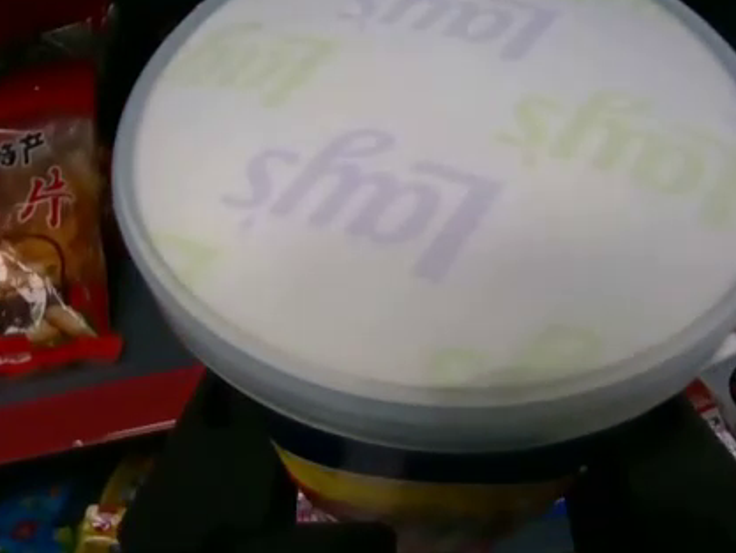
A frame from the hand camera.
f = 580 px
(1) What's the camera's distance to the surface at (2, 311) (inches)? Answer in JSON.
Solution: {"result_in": 15.9}
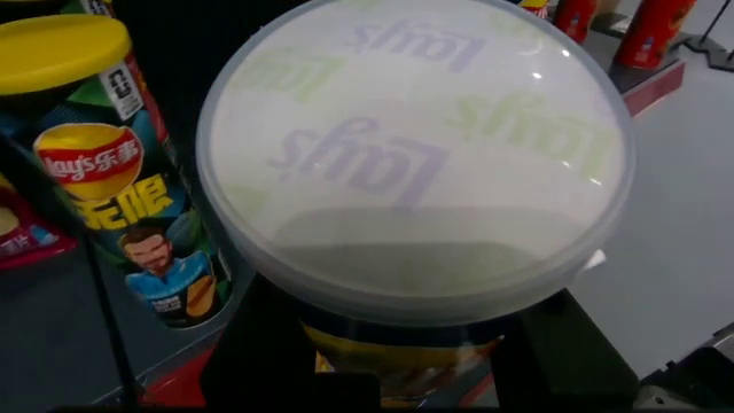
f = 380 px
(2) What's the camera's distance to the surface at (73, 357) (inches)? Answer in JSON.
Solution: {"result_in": 10.4}
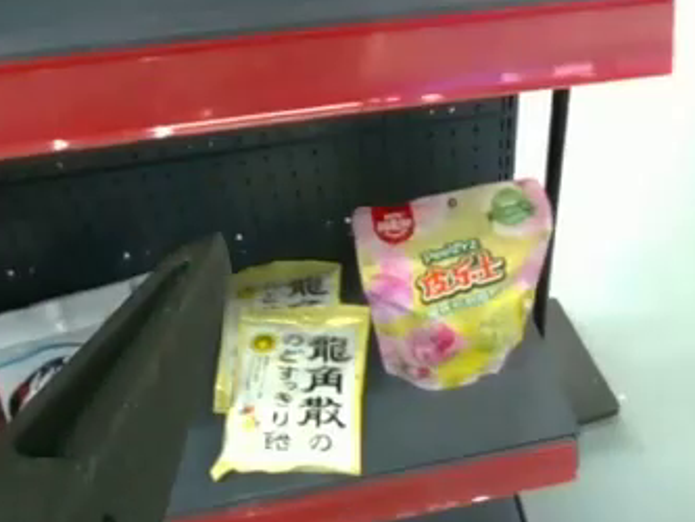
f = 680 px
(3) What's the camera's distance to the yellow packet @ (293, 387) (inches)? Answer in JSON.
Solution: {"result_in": 26.0}
